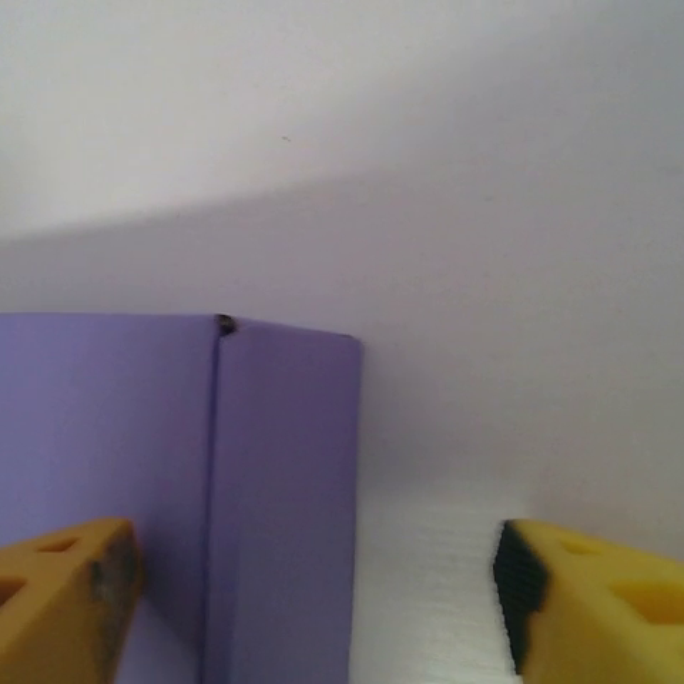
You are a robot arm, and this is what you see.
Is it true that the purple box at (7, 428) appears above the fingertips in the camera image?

yes

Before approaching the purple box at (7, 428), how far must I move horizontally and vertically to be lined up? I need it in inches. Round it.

left by 3 inches, up by 0 inches

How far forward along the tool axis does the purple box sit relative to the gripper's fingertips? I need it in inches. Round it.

1 inch

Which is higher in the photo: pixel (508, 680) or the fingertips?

the fingertips

